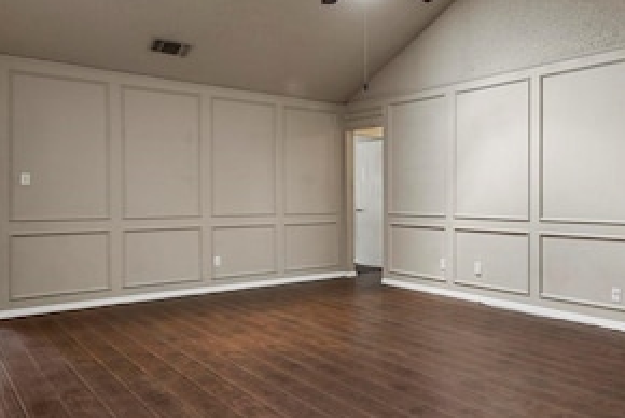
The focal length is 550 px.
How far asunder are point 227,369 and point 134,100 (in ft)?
11.4

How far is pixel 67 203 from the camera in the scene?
579cm

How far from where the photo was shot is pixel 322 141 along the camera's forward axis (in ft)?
24.2

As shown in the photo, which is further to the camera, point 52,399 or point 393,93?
point 393,93

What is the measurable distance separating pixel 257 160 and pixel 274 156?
24 cm

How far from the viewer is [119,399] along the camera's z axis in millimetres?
3238

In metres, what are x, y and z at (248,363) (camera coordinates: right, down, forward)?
(-0.37, 1.01, 3.78)

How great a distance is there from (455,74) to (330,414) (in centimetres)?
400

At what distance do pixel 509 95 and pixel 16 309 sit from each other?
496 centimetres

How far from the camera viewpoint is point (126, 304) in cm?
600

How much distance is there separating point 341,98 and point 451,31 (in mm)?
1989

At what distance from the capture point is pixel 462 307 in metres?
5.26

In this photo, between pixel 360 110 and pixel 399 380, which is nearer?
pixel 399 380

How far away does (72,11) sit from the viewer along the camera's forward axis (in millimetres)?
5081

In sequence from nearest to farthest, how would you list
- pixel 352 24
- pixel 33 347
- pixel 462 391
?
pixel 462 391
pixel 33 347
pixel 352 24

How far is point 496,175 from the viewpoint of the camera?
522cm

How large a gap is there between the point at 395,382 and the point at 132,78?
433 centimetres

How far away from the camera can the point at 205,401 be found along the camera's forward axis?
10.2 ft

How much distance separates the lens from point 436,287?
6020 mm

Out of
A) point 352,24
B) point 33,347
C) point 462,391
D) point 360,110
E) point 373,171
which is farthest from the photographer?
point 373,171

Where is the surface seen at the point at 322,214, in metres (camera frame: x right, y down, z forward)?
(0.20, 0.06, 7.39)

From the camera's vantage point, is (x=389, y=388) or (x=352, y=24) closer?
(x=389, y=388)

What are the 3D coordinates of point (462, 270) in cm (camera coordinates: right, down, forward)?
(163, 65, 567)
